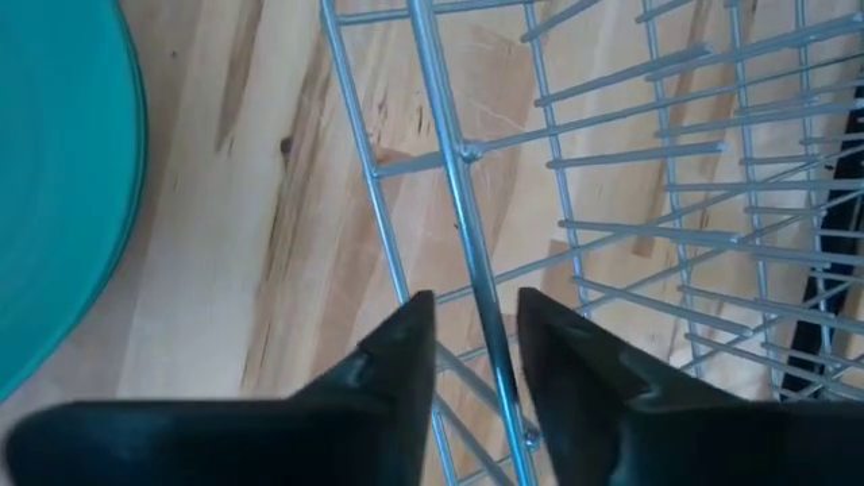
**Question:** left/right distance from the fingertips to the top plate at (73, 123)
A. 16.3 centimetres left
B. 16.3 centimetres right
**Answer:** A

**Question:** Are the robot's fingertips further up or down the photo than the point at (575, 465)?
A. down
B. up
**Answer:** B

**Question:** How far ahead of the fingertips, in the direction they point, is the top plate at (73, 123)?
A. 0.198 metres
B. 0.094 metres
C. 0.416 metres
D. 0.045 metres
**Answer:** B

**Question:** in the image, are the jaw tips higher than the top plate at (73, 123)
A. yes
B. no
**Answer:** B

